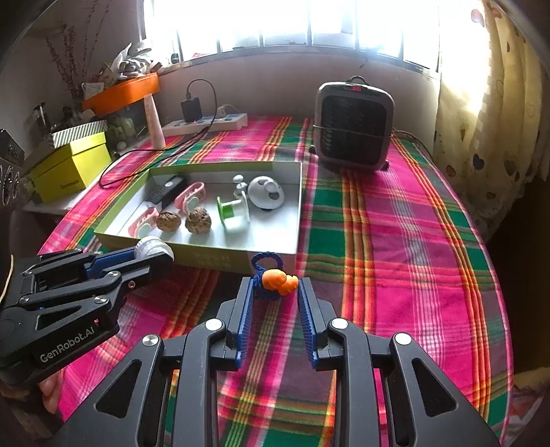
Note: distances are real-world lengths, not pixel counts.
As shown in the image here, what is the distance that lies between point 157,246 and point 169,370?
0.09 m

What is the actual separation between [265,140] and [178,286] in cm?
33.7

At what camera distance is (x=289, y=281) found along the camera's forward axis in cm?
11.3

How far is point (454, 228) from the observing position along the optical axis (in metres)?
0.21

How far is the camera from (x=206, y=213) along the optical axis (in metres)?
0.22

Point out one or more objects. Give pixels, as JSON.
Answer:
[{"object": "yellow box", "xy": [72, 165]}]

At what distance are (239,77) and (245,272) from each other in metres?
0.59

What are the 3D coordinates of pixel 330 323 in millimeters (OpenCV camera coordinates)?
(23, 37, 77)

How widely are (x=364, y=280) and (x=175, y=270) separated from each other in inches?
7.13

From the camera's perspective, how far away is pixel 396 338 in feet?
0.21

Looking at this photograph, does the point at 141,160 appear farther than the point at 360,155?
Yes

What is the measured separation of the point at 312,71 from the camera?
18.11 inches

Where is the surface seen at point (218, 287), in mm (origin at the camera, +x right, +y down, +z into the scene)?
(-49, 50, 179)

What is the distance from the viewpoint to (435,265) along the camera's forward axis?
0.573ft

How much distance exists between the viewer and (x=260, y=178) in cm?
24.9

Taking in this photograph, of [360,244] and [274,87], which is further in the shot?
[274,87]

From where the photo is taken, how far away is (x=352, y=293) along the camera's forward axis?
0.17 meters
